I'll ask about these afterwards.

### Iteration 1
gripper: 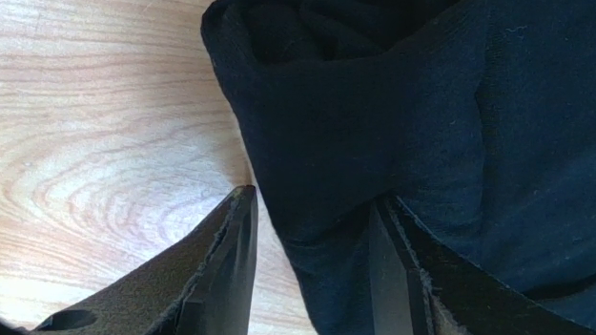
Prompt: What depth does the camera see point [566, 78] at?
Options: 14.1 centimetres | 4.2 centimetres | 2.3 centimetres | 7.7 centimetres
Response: 14.1 centimetres


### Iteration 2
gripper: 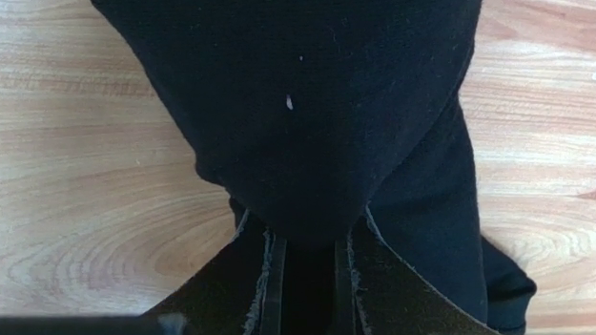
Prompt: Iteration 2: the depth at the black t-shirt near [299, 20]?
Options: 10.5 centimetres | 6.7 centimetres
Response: 10.5 centimetres


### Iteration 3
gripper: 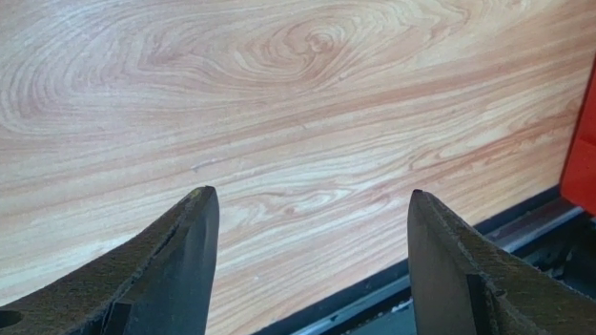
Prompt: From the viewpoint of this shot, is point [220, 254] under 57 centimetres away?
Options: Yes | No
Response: Yes

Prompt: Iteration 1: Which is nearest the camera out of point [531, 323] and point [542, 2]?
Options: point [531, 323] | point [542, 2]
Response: point [531, 323]

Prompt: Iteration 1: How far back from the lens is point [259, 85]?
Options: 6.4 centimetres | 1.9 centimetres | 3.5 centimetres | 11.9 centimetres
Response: 11.9 centimetres

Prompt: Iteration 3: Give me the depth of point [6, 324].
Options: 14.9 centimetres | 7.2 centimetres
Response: 7.2 centimetres

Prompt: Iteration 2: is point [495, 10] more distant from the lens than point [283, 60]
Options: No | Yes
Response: Yes

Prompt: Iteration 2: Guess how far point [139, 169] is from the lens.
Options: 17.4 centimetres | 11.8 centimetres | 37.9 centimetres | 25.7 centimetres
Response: 17.4 centimetres

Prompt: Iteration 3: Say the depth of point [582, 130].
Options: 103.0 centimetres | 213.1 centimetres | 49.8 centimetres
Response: 49.8 centimetres

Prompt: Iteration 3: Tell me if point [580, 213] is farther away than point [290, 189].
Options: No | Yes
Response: Yes

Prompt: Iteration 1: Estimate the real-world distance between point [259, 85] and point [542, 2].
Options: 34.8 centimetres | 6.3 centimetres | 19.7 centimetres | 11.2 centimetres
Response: 6.3 centimetres

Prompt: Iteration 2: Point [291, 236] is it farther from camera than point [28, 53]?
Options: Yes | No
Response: No

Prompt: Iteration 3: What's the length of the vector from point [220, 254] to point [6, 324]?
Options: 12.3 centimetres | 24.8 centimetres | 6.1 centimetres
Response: 24.8 centimetres

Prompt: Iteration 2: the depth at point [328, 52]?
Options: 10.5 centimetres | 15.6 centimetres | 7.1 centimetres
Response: 10.5 centimetres

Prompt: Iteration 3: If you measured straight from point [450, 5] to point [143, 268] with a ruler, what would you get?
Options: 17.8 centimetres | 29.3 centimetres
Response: 29.3 centimetres

